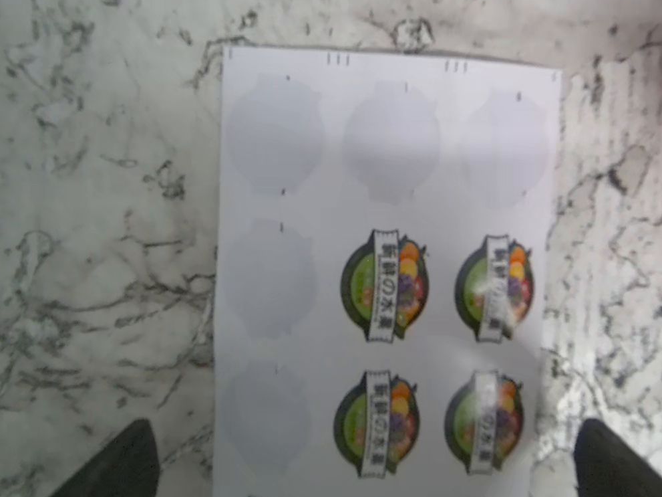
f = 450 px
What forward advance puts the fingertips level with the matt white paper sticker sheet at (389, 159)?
3 centimetres forward.

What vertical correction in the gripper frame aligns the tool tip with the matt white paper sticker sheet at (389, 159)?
5 centimetres up.

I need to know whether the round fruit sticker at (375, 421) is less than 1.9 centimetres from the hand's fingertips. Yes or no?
yes

